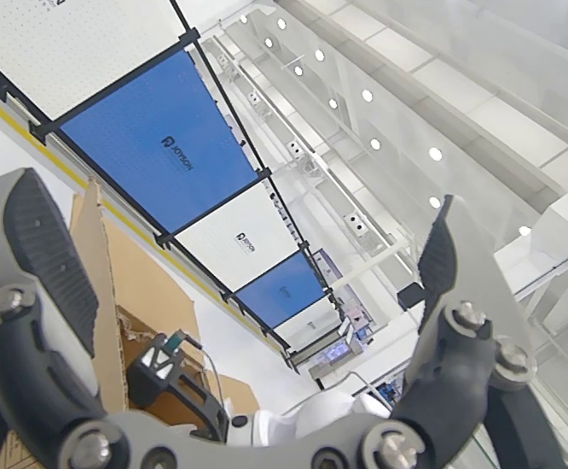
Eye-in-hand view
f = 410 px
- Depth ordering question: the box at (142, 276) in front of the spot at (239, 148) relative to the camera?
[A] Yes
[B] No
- A
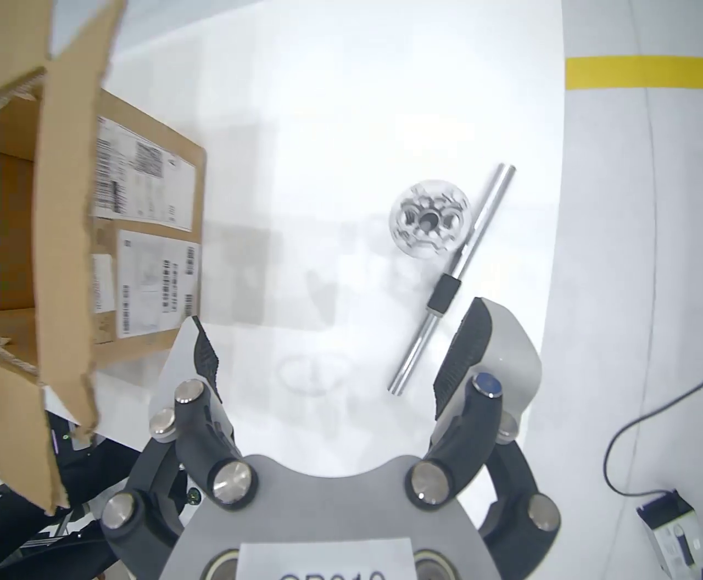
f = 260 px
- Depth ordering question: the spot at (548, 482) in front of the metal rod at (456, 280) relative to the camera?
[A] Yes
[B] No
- B
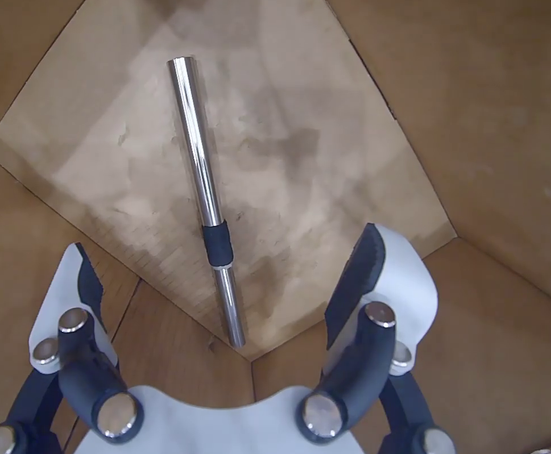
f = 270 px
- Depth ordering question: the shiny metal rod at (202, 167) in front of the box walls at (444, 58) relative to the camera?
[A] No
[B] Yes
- A
